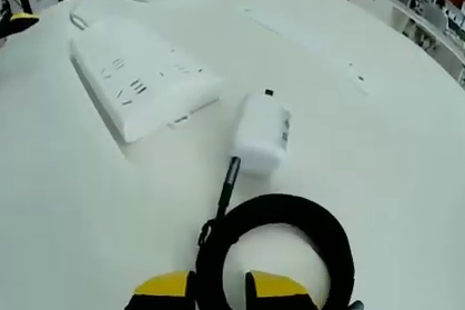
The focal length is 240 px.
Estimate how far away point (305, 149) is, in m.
0.181
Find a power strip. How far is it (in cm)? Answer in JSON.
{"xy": [148, 83], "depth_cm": 16.4}
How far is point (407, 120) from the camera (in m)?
0.226
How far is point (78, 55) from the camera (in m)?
0.209
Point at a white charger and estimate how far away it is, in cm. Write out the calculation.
Pixel: (261, 138)
Edges: (235, 129), (288, 136)
Apparent size = sqrt((288 - 235)^2 + (136 - 129)^2) = 53 px
Real size ≈ 3.3 cm
Distance = focal length * real size / apparent size = 240 * 3.3 / 53 = 14.9 cm
